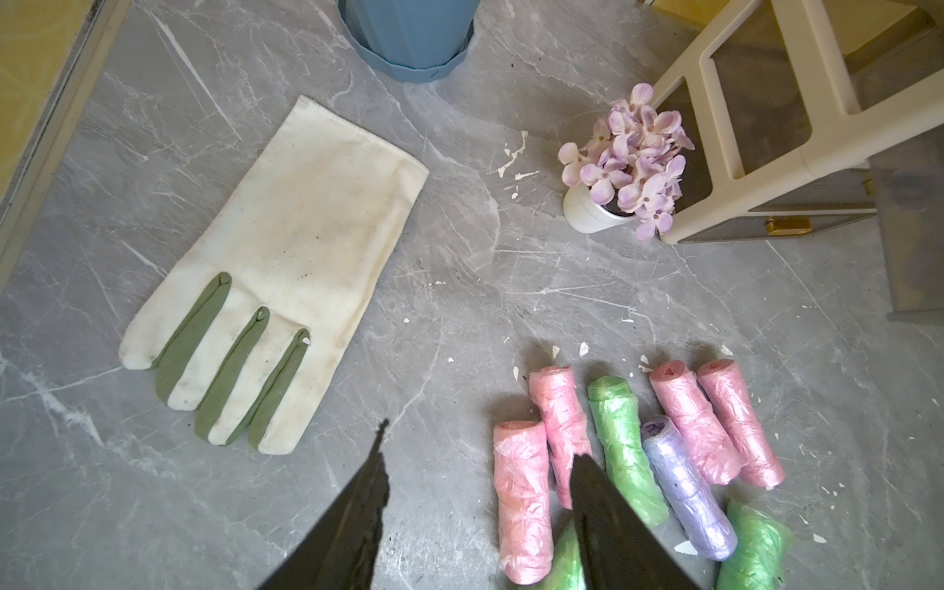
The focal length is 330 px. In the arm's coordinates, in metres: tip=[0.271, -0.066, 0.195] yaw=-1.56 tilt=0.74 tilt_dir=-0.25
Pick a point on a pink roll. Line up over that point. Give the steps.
Pink roll: at (522, 495)
Going straight down, the gripper lands at: (423, 408)
Gap right in the image ≈ 0.072 m
Gap up in the image ≈ -0.058 m
Image right, in the arm's axes = (cos(yaw), sin(yaw)) = (cos(-1.56), sin(-1.56)) = (0.011, -1.000)
Image up, in the arm's axes = (-sin(yaw), cos(yaw)) = (1.000, 0.011)
Move = gap right × image right + gap up × image up = 0.072 × (0.011, -1.000) + (-0.058) × (1.000, 0.011) = (-0.057, -0.073) m
Target = tip + move = (0.271, -0.066) + (-0.057, -0.073) = (0.214, -0.139) m
Distance to move = √((-0.057)² + (-0.073)²) = 0.093 m
Already lined up (within 0.02 m)? 0.093 ≥ 0.02, so no
